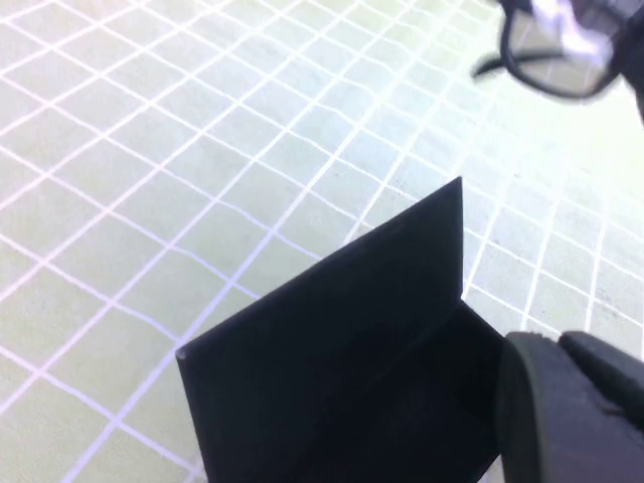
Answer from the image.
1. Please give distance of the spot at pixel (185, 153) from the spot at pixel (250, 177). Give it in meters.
0.046 meters.
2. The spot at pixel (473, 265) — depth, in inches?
16.7 inches.
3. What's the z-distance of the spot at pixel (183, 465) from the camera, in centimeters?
26.1 centimeters.
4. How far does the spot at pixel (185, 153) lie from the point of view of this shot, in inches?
16.1 inches.
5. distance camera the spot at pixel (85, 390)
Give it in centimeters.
26.9 centimeters.
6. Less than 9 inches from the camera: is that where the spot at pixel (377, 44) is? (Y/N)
N.
